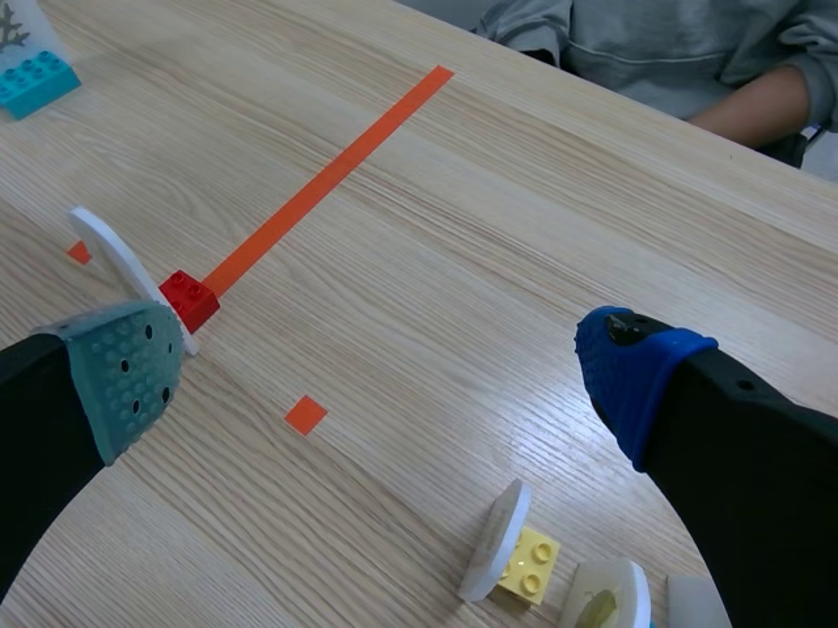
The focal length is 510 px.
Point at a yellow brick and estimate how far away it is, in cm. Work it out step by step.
Position in the image: (530, 567)
Edge pixels: (518, 597), (544, 535)
Size in pixels = sqrt((544 - 518)**2 + (597 - 535)**2) = 67 px
Real size ~ 3.3 cm
Depth = focal length * real size / size in pixels = 510 * 3.3 / 67 = 25.1 cm
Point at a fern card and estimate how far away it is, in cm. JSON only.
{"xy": [125, 268], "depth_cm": 26.8}
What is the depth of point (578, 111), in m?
0.454
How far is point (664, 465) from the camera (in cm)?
9.2
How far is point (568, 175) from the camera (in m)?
0.416
